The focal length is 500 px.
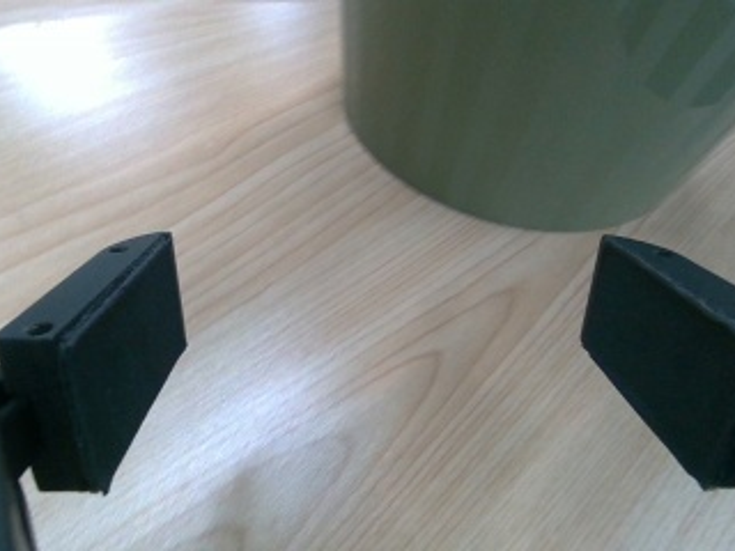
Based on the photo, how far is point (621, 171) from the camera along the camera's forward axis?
6.71 inches

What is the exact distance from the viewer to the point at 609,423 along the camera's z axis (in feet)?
0.51

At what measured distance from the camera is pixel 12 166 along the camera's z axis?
190 millimetres

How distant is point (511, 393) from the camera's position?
156 mm

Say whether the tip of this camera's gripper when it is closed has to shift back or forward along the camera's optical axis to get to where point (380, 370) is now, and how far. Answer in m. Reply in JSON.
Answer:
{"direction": "forward", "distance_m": 0.048}

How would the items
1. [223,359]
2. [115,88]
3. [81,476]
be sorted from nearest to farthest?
[81,476], [223,359], [115,88]

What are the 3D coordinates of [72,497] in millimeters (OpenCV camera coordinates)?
(-76, 57, 126)

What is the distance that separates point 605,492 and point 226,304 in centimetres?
12.7

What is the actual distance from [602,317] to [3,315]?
0.17 meters

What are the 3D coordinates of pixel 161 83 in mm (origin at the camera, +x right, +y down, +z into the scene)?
(-97, -90, 231)

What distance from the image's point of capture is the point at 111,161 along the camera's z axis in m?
0.20

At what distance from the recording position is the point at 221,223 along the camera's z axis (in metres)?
0.18

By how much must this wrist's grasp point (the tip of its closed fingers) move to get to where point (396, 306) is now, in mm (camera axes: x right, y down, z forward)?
(8, 15, 63)

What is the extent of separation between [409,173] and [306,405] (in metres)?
0.10

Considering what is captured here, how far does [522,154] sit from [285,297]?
93 mm

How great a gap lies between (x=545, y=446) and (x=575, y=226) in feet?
0.29

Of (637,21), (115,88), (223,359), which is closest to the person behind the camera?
(637,21)

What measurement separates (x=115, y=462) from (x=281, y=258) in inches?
4.29

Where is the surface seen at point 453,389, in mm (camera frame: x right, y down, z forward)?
(27, 35, 155)

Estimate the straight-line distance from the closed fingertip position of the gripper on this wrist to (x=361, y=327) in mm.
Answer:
61

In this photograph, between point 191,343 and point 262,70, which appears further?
point 262,70

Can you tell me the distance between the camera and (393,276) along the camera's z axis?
0.18m

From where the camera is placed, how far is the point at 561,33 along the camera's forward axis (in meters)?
0.13

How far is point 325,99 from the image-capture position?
0.772 ft

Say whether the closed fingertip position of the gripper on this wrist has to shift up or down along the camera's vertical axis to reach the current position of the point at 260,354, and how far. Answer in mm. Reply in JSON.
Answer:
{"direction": "down", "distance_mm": 29}

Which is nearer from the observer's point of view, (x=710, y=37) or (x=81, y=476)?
(x=81, y=476)

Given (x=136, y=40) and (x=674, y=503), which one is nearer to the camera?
(x=674, y=503)
